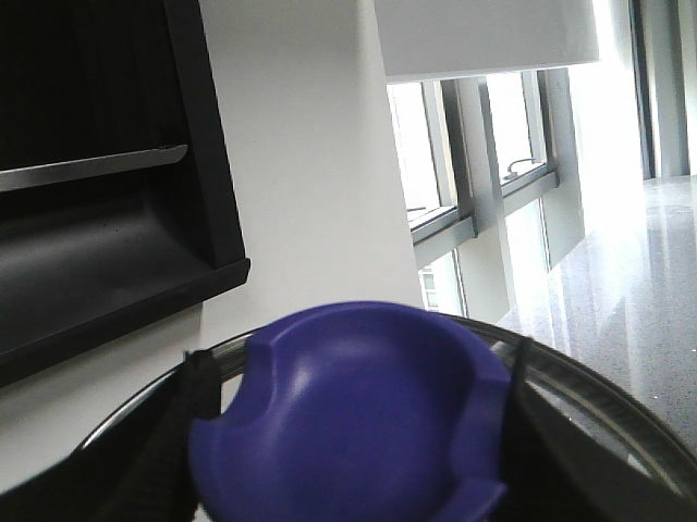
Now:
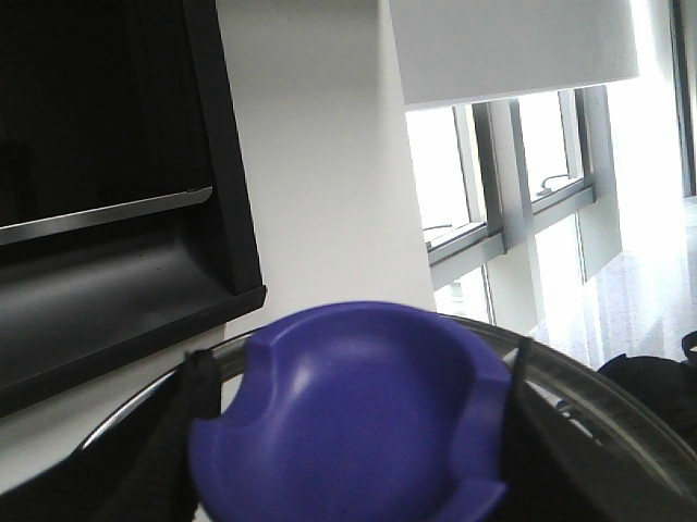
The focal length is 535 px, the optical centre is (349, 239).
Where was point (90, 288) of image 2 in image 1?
[46, 261]
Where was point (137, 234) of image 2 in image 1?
[100, 200]
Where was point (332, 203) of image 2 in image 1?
[313, 174]
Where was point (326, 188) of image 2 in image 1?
[306, 158]
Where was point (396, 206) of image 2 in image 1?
[379, 179]
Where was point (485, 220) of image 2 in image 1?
[455, 203]
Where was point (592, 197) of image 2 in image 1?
[556, 181]
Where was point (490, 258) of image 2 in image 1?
[461, 241]
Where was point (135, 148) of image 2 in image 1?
[95, 101]
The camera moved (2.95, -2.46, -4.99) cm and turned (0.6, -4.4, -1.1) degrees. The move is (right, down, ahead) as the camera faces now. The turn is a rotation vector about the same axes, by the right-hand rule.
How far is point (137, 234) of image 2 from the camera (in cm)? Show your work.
In image 1: (100, 200)
Lens distortion: small
Without the rotation = (100, 200) rotated by (-0.6, 4.4, 1.1) degrees = (149, 203)
Disparity in y = 203 − 234 = -31 px
Pixels from centre = 203 − 239 = -36 px
Depth = (focal length × move down − pixels from centre × move ahead) ÷ disparity = (535 × (-2.46) − (-36) × (-4.99)) ÷ (-31) = (-1316.1 − 179.64) ÷ (-31) = -1495.74 ÷ (-31) = 48.2 cm
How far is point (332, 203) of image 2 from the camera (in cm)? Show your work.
In image 1: (313, 174)
Lens distortion: small
Without the rotation = (313, 174) rotated by (-0.6, 4.4, 1.1) degrees = (355, 180)
Disparity in x = 355 − 332 = 23 px
Pixels from centre = 355 − 349 = 6 px
Depth = (focal length × move right − pixels from centre × move ahead) ÷ disparity = (535 × 2.95 − 6 × (-4.99)) ÷ 23 = (1578.25 − (-29.94)) ÷ 23 = 1608.19 ÷ 23 = 69.9 cm
